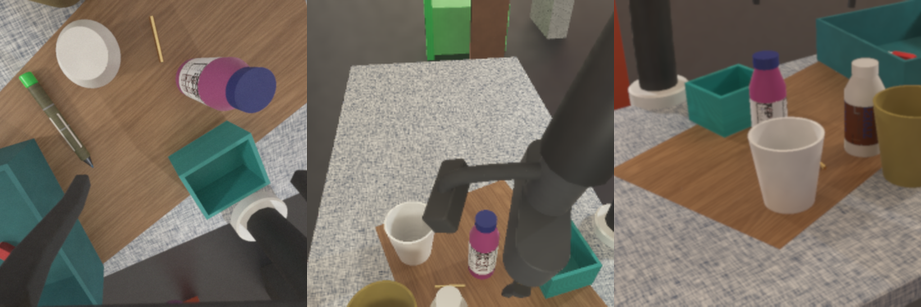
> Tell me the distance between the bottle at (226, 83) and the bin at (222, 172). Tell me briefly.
Close to 18.6 cm.
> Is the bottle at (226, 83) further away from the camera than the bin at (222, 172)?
Nope.
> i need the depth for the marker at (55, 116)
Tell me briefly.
I'd say 23.4 cm.
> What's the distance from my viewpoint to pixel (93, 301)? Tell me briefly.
About 28.0 cm from the camera.
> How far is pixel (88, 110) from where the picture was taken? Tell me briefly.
The camera is 25.0 cm from pixel (88, 110).
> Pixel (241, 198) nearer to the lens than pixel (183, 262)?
Yep.
